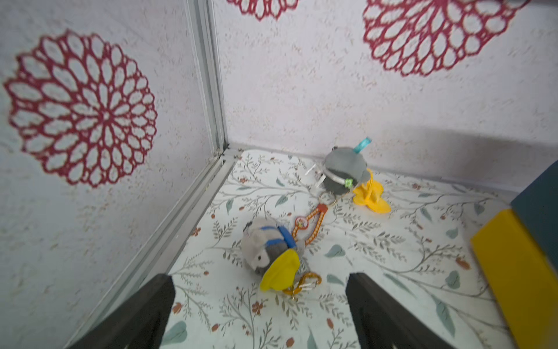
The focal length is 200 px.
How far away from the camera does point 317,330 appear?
21.5cm

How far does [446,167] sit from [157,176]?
577 millimetres

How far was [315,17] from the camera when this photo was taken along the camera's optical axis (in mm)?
349

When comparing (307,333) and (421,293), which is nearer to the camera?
(307,333)

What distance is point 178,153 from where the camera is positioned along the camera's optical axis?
0.379 metres

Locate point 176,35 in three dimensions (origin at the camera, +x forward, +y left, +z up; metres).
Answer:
(0.321, 0.146, 0.212)

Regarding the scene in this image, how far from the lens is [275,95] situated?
442 millimetres

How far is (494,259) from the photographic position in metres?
0.245

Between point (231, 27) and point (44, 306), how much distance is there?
1.579ft

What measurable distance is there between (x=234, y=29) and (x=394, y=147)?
0.406m

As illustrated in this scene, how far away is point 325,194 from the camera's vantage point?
1.207 feet

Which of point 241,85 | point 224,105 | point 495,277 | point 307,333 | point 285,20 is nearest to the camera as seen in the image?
point 307,333

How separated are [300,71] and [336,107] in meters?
0.105

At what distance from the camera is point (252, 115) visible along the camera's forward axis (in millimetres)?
482

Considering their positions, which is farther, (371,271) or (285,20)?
(285,20)

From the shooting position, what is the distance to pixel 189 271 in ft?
0.862

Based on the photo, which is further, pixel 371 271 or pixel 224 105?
pixel 224 105

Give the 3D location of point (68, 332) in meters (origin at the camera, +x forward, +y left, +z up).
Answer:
(0.241, 0.244, -0.186)

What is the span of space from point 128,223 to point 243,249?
19.2 cm

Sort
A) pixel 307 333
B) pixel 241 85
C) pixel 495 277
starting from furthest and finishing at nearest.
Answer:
pixel 241 85, pixel 495 277, pixel 307 333

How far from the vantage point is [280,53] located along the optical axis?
394 millimetres

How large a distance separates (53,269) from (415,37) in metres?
0.593

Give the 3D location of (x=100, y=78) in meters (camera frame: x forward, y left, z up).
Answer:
(0.230, 0.195, 0.105)
